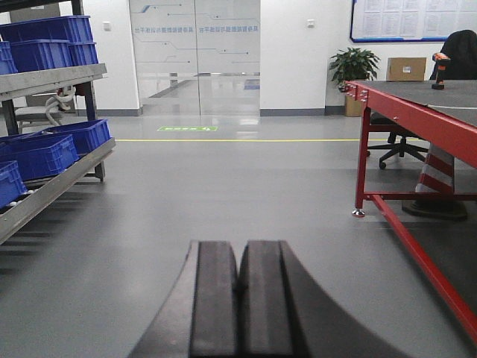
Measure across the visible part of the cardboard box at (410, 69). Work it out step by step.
Actual size ≈ 24.6 cm
Endpoints: (387, 69), (425, 69)
Size in the image = 425 - 387 = 38 px
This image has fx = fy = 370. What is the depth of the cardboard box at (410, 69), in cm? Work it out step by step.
Distance = focal length · actual size / size in the image = 370 · 24.6 / 38 = 239.5 cm
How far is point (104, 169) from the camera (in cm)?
324.3
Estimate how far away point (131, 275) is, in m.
1.735
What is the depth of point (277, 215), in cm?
230.4
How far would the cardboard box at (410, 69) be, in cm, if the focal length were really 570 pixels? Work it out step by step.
Distance = focal length · actual size / size in the image = 570 · 24.6 / 38 = 369.0 cm
